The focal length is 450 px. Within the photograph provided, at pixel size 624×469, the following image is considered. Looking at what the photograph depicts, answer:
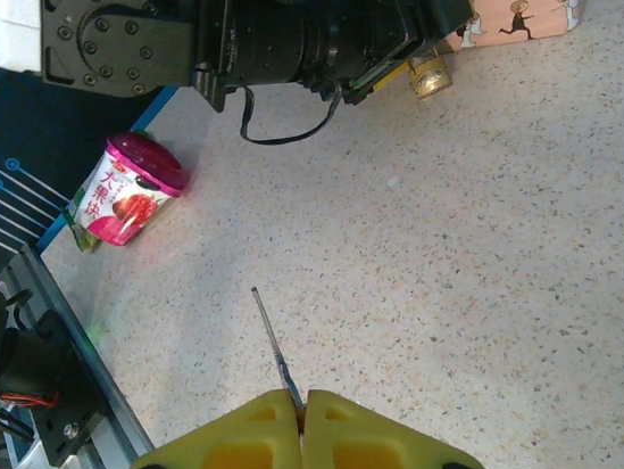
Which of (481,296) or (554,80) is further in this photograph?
(554,80)

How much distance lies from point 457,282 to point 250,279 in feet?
0.58

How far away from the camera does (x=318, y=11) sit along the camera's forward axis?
270 mm

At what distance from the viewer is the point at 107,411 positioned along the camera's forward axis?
1.275 feet

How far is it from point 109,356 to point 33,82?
43.1cm

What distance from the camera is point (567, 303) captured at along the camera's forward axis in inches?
9.89

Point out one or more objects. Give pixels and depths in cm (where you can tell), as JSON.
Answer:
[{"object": "pink yoghurt cup", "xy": [124, 189], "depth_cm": 47.1}, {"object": "padlock", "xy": [429, 79], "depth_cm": 38.2}, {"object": "key", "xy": [277, 354]}]

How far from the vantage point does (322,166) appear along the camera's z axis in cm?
41.8

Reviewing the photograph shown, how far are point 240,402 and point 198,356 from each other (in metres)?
0.07

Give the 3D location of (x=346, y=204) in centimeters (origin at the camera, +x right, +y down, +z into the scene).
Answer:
(2.8, -2.5, 37.7)

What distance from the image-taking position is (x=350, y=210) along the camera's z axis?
37.1 cm

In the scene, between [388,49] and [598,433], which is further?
[388,49]

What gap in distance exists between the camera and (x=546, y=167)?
303 mm

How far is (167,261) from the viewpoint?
46.2cm

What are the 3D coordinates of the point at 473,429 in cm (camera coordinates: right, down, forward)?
(8.8, 10.6, 24.0)

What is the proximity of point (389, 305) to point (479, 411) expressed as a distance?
88 mm

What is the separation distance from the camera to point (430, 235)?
12.59 inches

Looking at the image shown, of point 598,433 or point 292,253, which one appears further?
point 292,253
